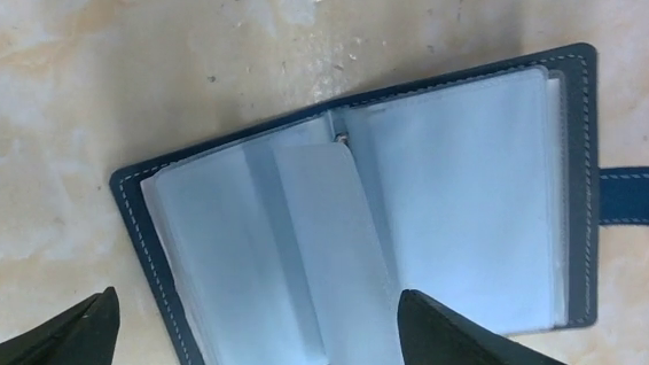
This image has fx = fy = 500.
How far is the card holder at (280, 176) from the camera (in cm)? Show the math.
Physical size ≈ 15.2 cm
Opposite edges: (165, 320), (599, 178)
Size in the image = √((599 - 165)² + (320 - 178)²) = 457 px
Depth = focal length × physical size / size in the image = 500 × 15.2 / 457 = 16.6 cm
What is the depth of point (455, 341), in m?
0.106
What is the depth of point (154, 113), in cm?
16.0
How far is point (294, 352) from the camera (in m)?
0.191
